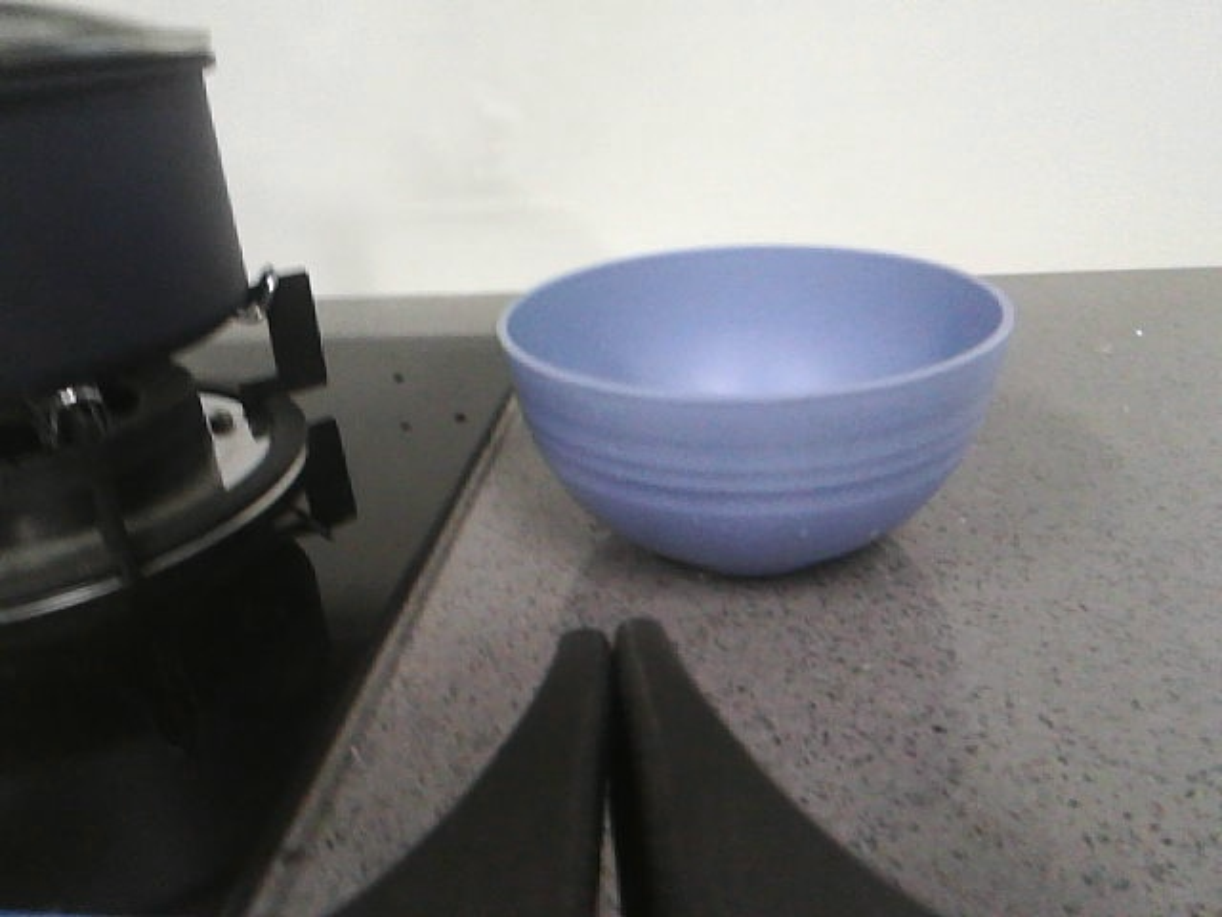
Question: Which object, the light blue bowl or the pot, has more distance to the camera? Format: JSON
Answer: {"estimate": "pot"}

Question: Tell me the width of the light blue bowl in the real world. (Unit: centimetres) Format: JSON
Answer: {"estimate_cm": 12.2}

